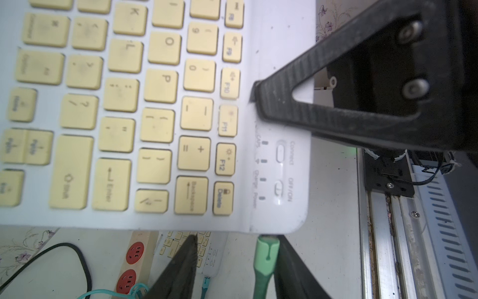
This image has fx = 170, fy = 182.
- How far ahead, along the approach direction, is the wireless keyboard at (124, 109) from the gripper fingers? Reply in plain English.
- The remaining forward travel before the fingers are even with the wireless keyboard is 1.0 cm.
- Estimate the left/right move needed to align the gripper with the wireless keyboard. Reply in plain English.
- To be in line with the wireless keyboard, the fingertips should slide 4.9 cm left.
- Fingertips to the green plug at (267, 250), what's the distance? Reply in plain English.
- The Euclidean distance from the gripper fingertips to the green plug is 2.5 cm.
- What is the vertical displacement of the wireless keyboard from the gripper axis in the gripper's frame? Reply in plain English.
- Measured in the wrist cam image, the wireless keyboard's vertical distance from the end effector's aim line is 6.9 cm up.
